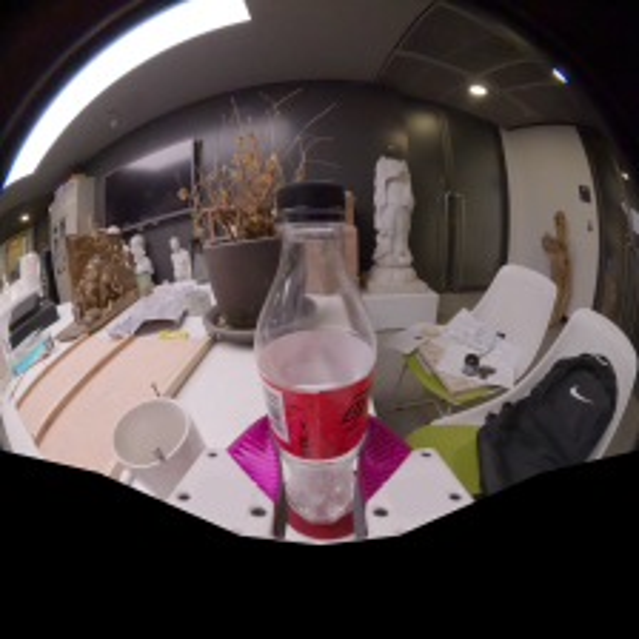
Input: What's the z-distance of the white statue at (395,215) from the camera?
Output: Roughly 1.97 meters.
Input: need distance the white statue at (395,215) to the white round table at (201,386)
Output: Roughly 2.08 meters.
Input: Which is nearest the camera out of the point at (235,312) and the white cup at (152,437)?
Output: The white cup at (152,437).
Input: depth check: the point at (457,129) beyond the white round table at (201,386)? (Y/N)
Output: Y.
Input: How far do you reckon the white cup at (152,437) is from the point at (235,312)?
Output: Roughly 0.32 meters.
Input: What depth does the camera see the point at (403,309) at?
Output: Roughly 2.04 meters.
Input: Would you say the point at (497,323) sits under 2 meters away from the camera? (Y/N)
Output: Y.
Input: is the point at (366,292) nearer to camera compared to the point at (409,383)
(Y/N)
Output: N.
